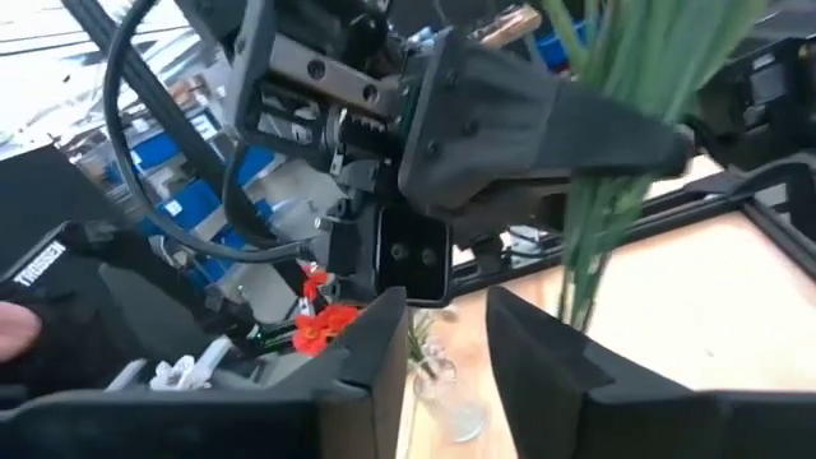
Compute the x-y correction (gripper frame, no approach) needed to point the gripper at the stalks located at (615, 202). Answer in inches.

You'd move 1.9 in right and 0.9 in up.

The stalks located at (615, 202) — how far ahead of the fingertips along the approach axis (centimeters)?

Approximately 2.0 cm.

